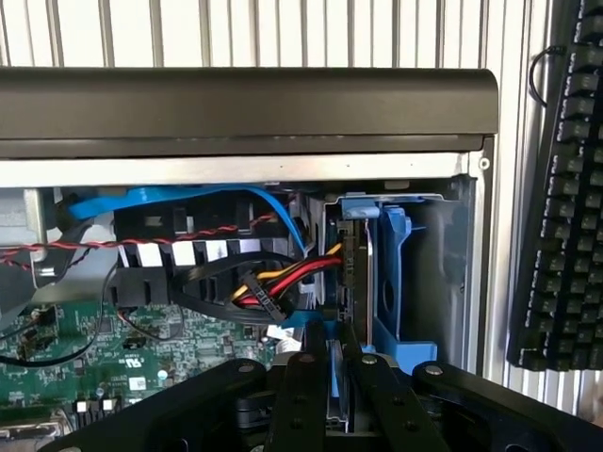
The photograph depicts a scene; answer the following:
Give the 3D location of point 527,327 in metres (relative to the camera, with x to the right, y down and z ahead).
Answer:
(0.214, 0.092, 0.347)

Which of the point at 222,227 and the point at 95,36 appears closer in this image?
the point at 222,227

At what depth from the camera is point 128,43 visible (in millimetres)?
305

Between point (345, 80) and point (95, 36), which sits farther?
point (95, 36)

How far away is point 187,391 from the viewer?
9.1 cm

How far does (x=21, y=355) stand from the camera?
0.297 meters

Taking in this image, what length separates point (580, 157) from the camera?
1.033 feet

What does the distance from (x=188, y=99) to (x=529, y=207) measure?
1.112 feet

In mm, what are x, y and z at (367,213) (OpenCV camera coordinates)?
(31, -8, 171)

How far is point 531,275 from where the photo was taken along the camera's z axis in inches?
13.47

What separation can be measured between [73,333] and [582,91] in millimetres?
474

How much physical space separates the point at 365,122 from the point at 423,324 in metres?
0.135

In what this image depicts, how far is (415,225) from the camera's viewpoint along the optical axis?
21.6cm

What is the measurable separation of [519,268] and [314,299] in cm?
23.9

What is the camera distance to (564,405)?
388 mm

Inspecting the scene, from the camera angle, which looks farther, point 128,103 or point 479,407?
point 128,103

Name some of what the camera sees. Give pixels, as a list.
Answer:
- disk (336,372)

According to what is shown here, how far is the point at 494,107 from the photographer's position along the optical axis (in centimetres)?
16.0
